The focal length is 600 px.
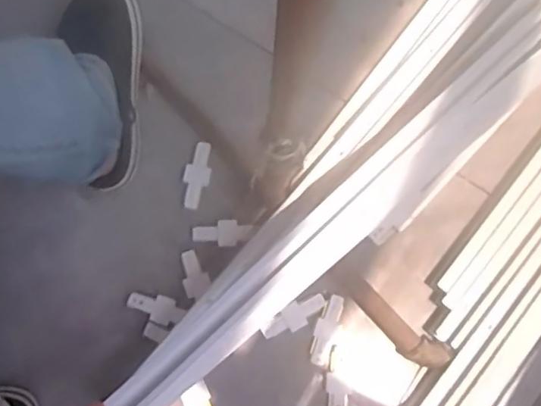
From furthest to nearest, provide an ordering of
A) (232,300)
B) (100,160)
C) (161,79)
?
(161,79)
(100,160)
(232,300)

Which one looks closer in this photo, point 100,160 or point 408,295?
point 100,160

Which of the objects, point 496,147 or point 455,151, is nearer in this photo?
point 455,151

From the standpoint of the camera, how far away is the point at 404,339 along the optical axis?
777 millimetres

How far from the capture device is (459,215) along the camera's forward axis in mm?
845

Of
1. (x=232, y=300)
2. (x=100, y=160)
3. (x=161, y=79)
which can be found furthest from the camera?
(x=161, y=79)

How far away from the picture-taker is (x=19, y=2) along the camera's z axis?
0.845 metres

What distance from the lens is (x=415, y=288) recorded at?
2.689ft

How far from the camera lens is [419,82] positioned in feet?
2.717

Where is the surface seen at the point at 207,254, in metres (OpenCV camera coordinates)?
(-0.083, 0.068, 0.789)

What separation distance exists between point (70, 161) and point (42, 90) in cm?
8.2

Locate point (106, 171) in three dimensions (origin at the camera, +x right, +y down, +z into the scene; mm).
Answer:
(-205, -39, 747)

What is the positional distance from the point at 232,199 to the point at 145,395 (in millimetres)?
313

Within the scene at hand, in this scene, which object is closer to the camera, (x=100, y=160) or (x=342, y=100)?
(x=100, y=160)

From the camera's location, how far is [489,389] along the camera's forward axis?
77.1 cm

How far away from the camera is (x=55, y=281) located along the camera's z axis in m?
0.804

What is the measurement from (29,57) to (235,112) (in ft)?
0.971

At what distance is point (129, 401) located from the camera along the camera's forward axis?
0.548m

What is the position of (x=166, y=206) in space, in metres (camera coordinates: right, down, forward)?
(-0.139, 0.005, 0.801)

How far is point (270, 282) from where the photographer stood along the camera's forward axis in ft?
2.016

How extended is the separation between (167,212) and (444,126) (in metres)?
0.369

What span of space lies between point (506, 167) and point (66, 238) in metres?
0.608

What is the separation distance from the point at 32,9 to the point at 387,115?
1.710 ft
